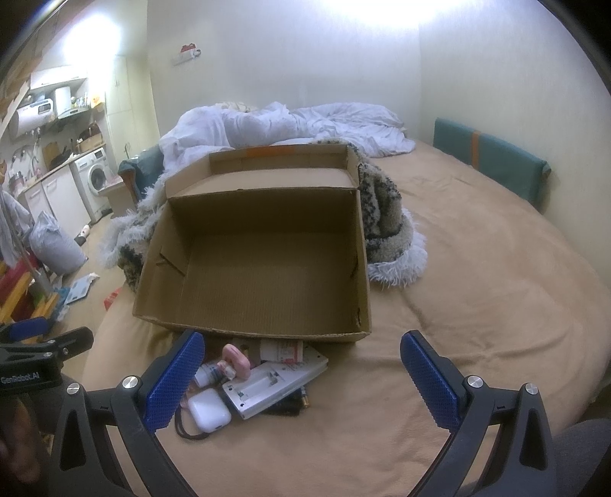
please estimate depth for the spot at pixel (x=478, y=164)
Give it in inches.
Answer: roughly 35.0 inches
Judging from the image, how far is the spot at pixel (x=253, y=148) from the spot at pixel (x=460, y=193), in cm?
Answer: roughly 68.0 centimetres
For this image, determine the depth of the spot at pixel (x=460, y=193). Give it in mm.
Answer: roughly 654 millimetres
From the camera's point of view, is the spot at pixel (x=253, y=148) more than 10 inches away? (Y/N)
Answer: Y
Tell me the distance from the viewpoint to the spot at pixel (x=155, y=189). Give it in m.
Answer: roughly 0.391 metres
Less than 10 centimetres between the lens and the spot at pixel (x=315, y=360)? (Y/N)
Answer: N
